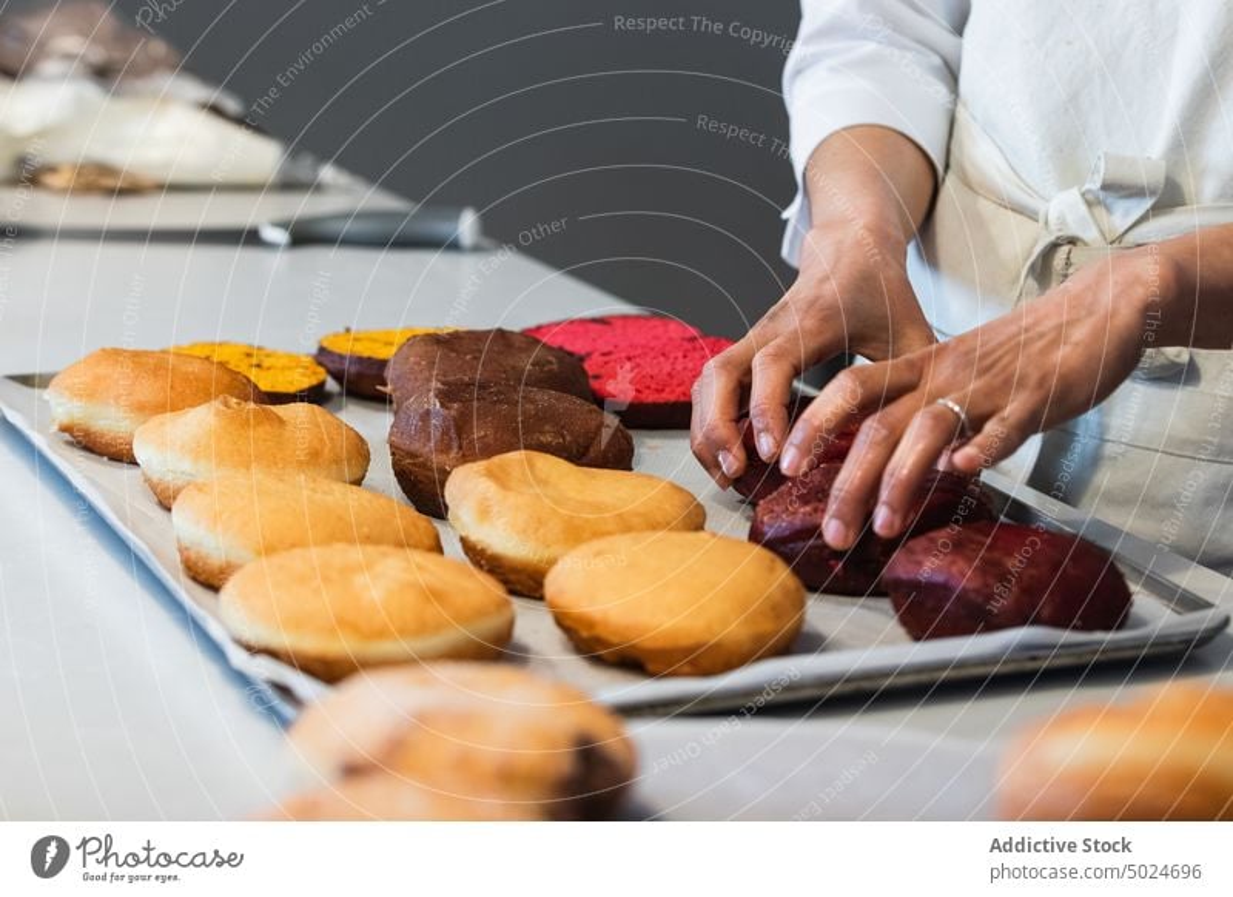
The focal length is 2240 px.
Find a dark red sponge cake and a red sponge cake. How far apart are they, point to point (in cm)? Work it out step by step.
Dark red sponge cake: pixel (1002, 583), depth ≈ 82.3 cm
Red sponge cake: pixel (637, 364), depth ≈ 114.5 cm
Gap across the image ≈ 16.1 cm
Depth gap = 114.5 − 82.3 = 32.2 cm
Straight-line distance = √(gap across the image² + depth gap²) = √(16.1² + 32.2²) = 36.0 cm
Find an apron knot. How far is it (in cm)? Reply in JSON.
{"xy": [1093, 213], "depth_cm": 107.2}
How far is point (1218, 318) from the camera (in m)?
0.973
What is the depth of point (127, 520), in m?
0.907
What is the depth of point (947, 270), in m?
1.173
